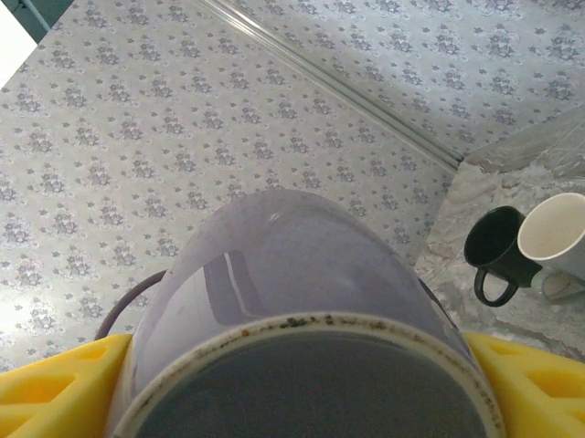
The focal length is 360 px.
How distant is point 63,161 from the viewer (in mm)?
716

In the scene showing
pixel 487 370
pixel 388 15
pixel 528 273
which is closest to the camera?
pixel 487 370

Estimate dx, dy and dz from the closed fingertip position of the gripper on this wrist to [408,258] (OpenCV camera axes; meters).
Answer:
(0.275, 0.060, 0.768)

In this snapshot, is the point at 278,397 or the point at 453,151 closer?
the point at 278,397

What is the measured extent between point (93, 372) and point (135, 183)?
735mm

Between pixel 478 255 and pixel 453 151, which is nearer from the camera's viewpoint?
pixel 478 255

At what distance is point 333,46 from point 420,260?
506 mm

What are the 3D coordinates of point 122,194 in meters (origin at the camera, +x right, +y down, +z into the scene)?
(-0.355, -0.051, 0.734)

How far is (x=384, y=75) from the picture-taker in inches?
30.62

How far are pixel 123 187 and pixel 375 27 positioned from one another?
1.946ft

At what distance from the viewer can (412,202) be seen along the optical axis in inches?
34.75

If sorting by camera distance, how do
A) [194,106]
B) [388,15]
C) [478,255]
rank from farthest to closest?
[194,106] > [388,15] > [478,255]

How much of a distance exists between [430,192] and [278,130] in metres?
0.410

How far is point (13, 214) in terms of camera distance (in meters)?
0.684

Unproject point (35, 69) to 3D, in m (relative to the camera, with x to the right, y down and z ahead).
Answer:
(-0.531, -0.308, 0.726)

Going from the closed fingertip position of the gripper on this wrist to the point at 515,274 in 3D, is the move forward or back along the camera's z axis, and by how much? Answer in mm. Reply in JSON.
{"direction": "forward", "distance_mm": 338}

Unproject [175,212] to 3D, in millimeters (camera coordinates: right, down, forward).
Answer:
(-250, -15, 753)

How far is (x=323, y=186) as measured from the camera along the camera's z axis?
0.834 meters

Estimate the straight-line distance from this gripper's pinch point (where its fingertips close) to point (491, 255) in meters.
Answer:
0.472

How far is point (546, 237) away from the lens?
400 mm

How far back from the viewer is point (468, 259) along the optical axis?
469mm

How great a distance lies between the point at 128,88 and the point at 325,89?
17.63 inches

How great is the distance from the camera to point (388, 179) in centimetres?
87.5

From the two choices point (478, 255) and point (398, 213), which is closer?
point (478, 255)

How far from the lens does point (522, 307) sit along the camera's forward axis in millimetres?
477

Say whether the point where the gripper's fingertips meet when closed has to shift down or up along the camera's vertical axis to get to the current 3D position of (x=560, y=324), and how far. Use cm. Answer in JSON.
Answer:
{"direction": "down", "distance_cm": 8.9}

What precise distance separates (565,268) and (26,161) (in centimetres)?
89.0
